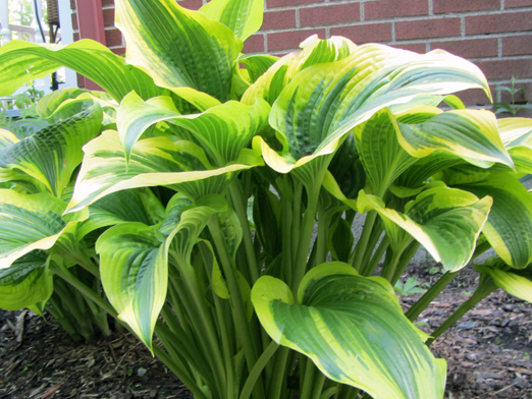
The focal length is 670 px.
What's the range from the camera to the variegated hosta leaf at column 359, row 96? -> 70.4 cm
